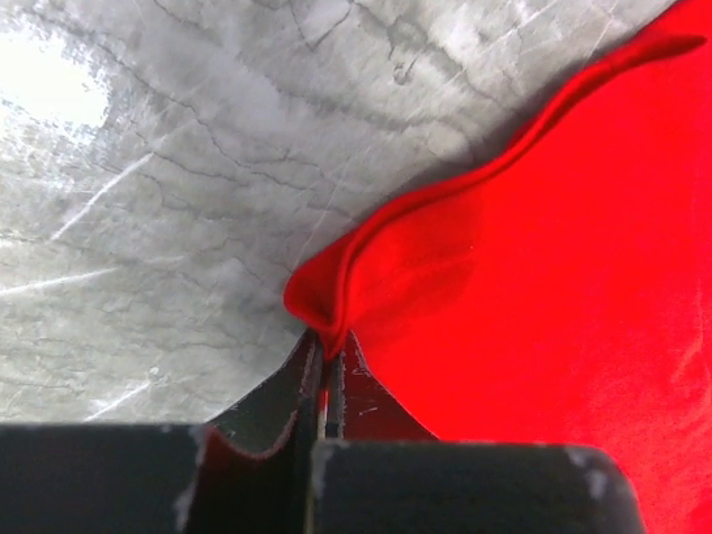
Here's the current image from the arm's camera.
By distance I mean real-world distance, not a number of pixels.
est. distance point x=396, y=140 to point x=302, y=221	30 mm
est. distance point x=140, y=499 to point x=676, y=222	173 mm
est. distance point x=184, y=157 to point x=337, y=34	42 mm
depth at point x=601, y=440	221 mm
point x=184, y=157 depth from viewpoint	112 mm
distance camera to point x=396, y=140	122 mm
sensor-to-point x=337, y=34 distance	106 mm
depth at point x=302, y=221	128 mm
